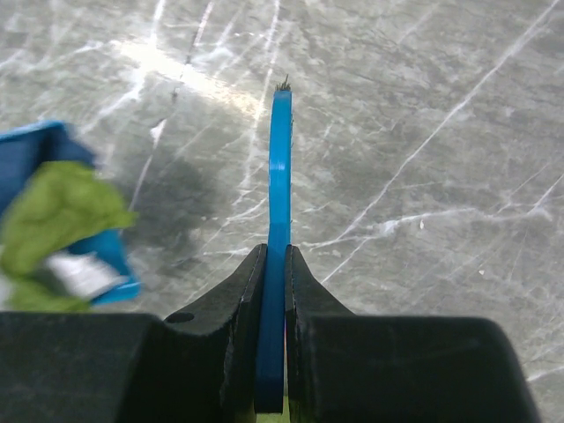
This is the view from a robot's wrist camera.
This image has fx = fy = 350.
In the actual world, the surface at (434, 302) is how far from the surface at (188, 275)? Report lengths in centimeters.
24.7 cm
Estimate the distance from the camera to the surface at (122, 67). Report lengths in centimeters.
31.0 cm
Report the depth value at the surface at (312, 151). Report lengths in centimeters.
31.7 cm
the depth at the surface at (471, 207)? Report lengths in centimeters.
32.1 cm
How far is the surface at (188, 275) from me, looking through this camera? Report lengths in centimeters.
34.7 cm
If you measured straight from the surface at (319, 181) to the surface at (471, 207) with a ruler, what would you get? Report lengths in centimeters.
14.4 cm
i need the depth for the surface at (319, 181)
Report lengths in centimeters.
32.2 cm
